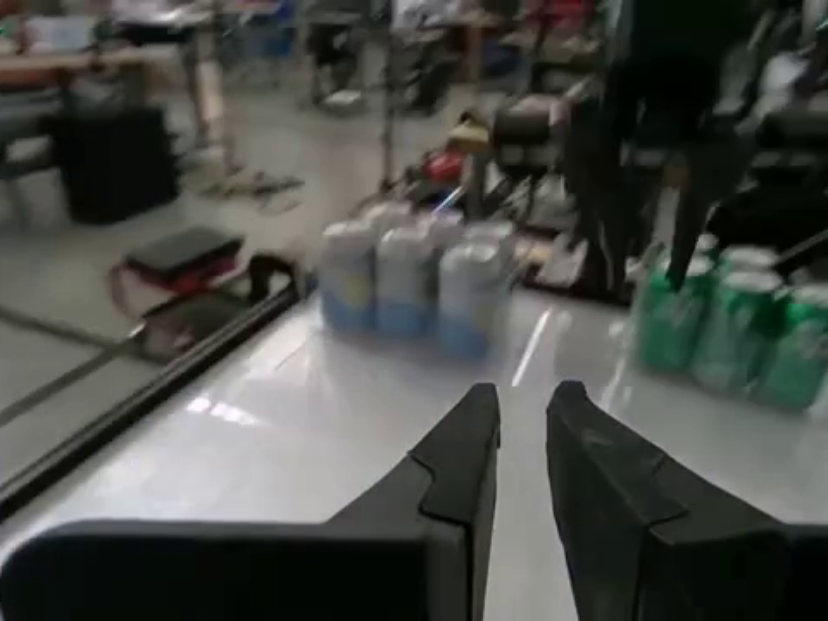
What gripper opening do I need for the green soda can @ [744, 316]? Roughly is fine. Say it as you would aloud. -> Six centimetres.
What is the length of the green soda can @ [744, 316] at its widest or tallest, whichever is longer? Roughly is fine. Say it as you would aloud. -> Thirteen centimetres.
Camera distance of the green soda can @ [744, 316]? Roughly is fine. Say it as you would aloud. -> Fifty-six centimetres.
